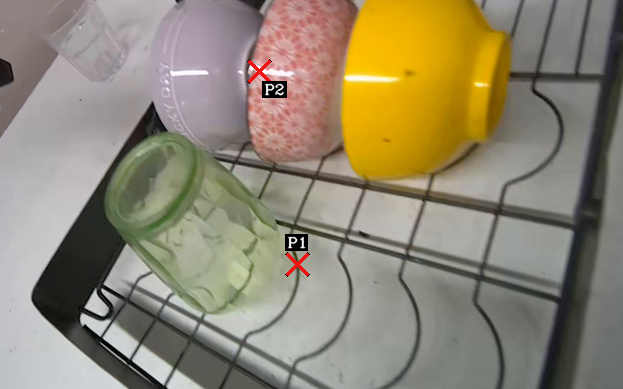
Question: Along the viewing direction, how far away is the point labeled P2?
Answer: Approx. 9.1 in

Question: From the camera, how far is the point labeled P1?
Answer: Approx. 11.2 in

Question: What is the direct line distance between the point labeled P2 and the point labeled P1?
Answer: Approx. 4.9 in

